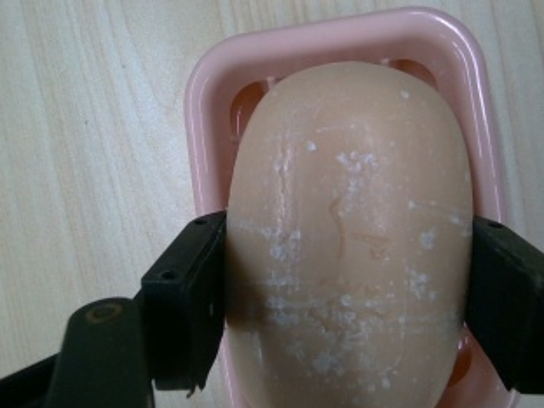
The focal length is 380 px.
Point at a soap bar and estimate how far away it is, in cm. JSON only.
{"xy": [349, 238], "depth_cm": 6.8}
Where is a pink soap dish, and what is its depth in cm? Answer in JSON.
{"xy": [414, 39], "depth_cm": 10.3}
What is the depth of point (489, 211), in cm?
10.2
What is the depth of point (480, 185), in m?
0.10
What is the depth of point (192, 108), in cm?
10.5
